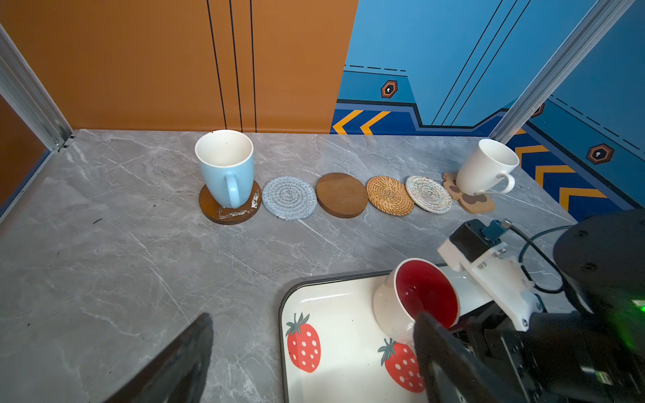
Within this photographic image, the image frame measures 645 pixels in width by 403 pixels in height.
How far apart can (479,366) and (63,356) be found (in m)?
0.403

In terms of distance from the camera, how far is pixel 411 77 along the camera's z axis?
573 mm

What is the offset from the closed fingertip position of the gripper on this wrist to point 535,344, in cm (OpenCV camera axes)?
(18.5, 6.3, 9.4)

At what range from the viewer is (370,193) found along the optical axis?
1.586 feet

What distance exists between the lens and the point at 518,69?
0.617m

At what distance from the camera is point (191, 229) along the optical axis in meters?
0.377

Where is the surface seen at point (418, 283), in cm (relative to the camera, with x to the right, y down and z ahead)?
(14.5, 11.2, 31.6)

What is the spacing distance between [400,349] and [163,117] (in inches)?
24.80

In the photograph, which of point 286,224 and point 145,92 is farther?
point 145,92

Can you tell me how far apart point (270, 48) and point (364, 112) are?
283 mm

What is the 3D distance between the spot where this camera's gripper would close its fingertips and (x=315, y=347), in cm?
24.2

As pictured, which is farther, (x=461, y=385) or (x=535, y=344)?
(x=535, y=344)

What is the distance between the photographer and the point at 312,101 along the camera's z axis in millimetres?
567

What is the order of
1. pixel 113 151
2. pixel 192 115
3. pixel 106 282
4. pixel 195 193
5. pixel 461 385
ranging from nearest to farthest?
pixel 461 385, pixel 106 282, pixel 195 193, pixel 113 151, pixel 192 115

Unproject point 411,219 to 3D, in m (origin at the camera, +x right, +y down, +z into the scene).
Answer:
(0.199, 0.042, 0.465)

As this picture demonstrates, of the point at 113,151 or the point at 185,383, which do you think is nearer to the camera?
the point at 185,383

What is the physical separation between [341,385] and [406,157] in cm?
49.5

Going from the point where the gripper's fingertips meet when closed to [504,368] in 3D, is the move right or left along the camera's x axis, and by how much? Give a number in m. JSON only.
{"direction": "right", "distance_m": 0.155}

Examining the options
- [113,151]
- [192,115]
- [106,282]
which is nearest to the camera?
[106,282]

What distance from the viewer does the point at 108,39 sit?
0.404 meters

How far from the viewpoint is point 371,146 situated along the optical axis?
0.605 m

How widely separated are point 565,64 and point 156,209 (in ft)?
3.336

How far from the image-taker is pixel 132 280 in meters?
0.316

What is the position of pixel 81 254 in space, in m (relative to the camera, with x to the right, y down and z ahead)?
(-0.337, 0.077, 0.327)

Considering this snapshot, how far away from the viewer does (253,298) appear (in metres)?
0.326

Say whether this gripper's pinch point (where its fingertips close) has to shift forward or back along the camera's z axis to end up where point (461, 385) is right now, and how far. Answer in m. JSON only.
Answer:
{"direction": "back", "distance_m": 0.023}

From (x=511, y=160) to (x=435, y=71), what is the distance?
27.1 centimetres
